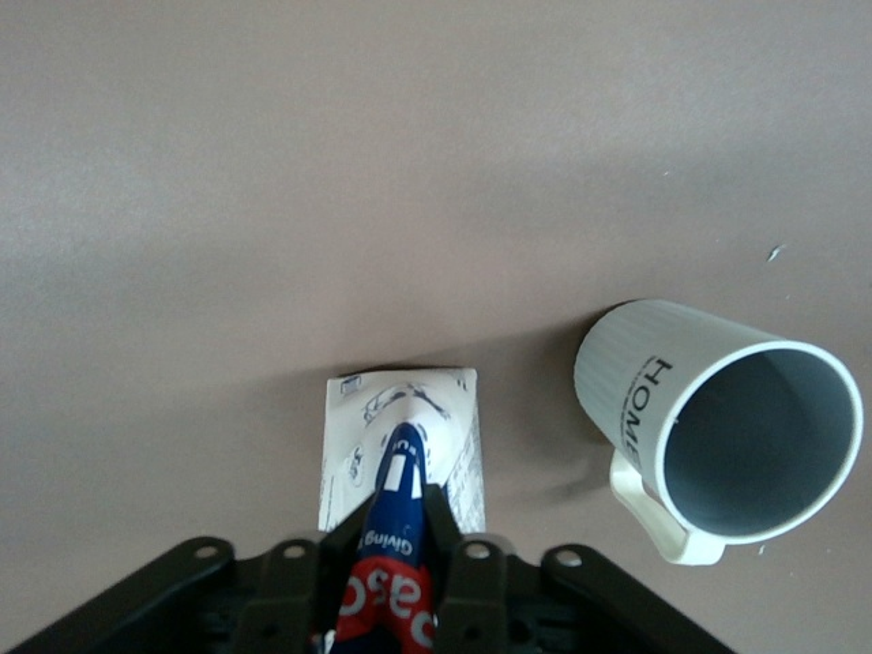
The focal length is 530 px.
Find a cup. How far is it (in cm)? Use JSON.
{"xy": [730, 421], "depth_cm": 26.0}
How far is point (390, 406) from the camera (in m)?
0.186
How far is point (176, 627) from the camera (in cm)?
9.4
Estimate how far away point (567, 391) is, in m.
0.285
